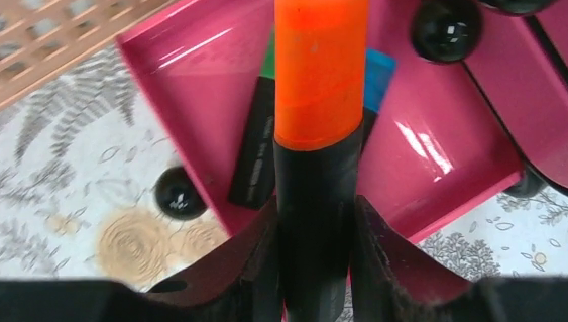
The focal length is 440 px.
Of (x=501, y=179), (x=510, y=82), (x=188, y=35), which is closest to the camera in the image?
(x=510, y=82)

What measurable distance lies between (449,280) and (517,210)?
0.228 meters

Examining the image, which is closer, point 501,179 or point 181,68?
point 501,179

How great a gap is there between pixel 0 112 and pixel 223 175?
13.4 centimetres

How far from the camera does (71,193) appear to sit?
0.264 meters

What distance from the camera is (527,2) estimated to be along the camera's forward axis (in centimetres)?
11.8

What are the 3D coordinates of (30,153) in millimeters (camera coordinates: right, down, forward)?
(-146, -4, 265)

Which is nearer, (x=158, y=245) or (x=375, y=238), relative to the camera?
(x=375, y=238)

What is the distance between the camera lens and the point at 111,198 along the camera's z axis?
26.5 centimetres

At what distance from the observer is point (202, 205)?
235 mm

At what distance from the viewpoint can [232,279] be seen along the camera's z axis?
7.9cm

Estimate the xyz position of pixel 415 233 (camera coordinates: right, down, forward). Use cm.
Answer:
(7.0, 3.9, 22.9)

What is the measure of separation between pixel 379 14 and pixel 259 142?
10.6 cm

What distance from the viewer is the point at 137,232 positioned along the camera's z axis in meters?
0.264

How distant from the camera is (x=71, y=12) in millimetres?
219

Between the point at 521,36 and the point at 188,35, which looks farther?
the point at 188,35

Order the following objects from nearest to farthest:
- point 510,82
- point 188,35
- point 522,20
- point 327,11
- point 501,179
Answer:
1. point 327,11
2. point 522,20
3. point 510,82
4. point 501,179
5. point 188,35

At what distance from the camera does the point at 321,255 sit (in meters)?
0.116

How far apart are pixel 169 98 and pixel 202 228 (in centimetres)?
7.9

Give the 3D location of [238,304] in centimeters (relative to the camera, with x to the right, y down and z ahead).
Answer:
(-0.7, 2.1, 6.6)

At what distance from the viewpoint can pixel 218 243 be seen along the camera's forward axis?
0.869ft

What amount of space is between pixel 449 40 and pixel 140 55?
16.3 centimetres

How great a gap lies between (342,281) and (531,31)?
0.376ft
